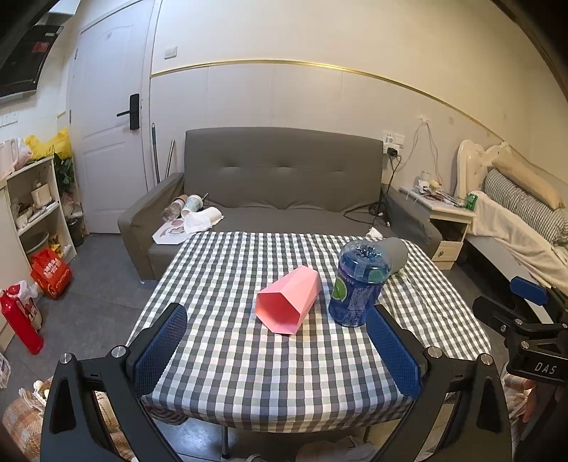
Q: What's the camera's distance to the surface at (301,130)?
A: Roughly 1088 mm.
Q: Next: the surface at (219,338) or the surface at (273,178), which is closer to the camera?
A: Should be the surface at (219,338).
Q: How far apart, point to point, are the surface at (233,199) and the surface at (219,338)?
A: About 1011 mm, straight-line.
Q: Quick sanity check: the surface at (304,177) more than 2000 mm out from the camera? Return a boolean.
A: false
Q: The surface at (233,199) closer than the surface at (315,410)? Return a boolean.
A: false
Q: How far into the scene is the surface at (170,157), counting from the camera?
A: Looks like 1187 mm.
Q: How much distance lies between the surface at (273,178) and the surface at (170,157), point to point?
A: 672 mm
